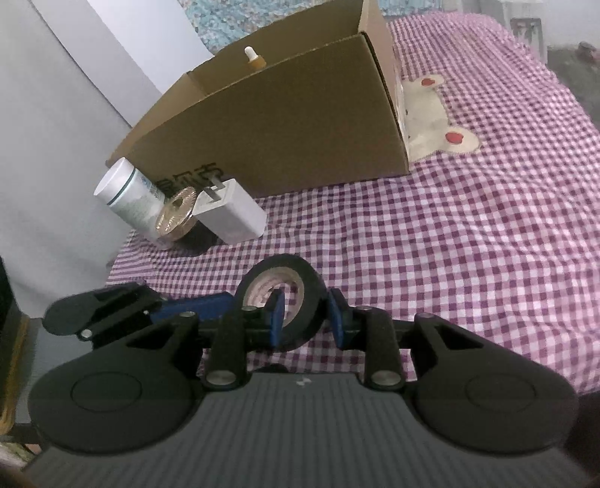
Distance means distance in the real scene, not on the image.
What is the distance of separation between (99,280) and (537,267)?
1407 mm

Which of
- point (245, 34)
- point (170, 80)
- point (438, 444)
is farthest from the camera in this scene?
point (245, 34)

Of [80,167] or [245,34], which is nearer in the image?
[80,167]

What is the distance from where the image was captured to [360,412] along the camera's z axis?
4.6cm

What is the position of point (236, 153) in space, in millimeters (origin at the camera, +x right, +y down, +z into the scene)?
(-51, -61, 213)

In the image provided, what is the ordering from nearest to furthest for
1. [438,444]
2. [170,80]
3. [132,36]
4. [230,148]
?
[438,444] < [230,148] < [132,36] < [170,80]

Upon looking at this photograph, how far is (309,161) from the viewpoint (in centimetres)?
20.6

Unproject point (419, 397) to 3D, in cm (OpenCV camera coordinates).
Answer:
(2.5, 3.5, 4.8)

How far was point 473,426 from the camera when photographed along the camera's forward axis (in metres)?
0.036

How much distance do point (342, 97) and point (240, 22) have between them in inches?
58.04

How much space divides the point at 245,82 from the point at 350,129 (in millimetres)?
73

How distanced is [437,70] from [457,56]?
0.053m

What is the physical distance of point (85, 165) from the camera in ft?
3.049

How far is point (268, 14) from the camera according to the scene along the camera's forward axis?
1.116 meters

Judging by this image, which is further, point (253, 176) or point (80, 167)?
point (80, 167)

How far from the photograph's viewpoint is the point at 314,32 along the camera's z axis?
30.0cm

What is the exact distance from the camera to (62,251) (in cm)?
85.1

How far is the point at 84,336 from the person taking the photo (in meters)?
0.119

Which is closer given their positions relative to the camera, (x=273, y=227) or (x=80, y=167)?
(x=273, y=227)

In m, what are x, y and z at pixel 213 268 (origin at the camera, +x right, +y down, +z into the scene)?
(-0.076, 0.032, 0.234)

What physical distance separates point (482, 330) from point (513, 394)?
0.084 metres

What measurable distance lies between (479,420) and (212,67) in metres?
0.479

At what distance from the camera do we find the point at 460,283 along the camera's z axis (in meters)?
0.133
